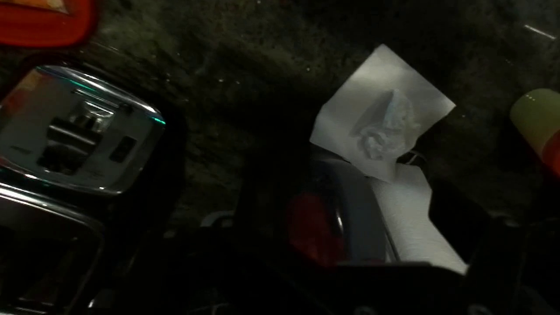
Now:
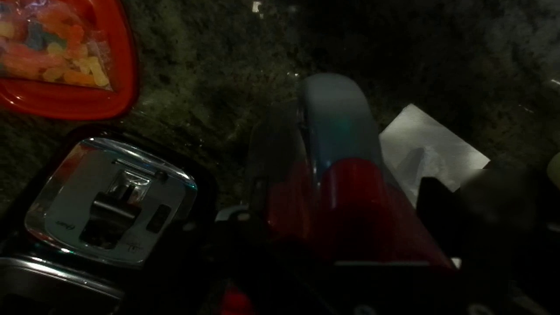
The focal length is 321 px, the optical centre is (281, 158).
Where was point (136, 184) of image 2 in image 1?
[98, 116]
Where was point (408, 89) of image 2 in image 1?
[382, 25]
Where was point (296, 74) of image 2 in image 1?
[267, 3]
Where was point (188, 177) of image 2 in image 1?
[154, 111]
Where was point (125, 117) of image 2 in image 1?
[84, 46]
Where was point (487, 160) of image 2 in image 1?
[453, 105]
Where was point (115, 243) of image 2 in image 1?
[76, 170]
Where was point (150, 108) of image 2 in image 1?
[112, 36]
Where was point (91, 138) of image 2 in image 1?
[47, 65]
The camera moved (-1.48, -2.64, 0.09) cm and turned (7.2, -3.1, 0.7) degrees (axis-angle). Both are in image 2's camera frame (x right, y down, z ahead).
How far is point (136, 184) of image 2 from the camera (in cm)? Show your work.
In image 1: (98, 116)
Lens distortion: small
Without the rotation = (98, 116) rotated by (-7.2, 3.1, -0.7) degrees = (121, 159)
Disparity in y = 159 - 184 = -25 px
Pixels from centre = 159 - 158 = 1 px
Depth = (focal length × move down - pixels from centre × move ahead) / disparity = (321 × (-2.64) - 1 × 0.09) / (-25) = (-847.44 - 0.09) / (-25) = -847.53 / (-25) = 33.9 cm
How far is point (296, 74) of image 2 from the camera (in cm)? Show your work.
In image 1: (267, 3)
Lens distortion: small
Without the rotation = (267, 3) rotated by (-7.2, 3.1, -0.7) degrees = (283, 50)
Disparity in y = 50 - 74 = -24 px
Pixels from centre = 50 - 158 = -108 px
Depth = (focal length × move down - pixels from centre × move ahead) / disparity = (321 × (-2.64) - (-108) × 0.09) / (-24) = (-847.44 - (-9.72)) / (-24) = -837.72 / (-24) = 34.9 cm
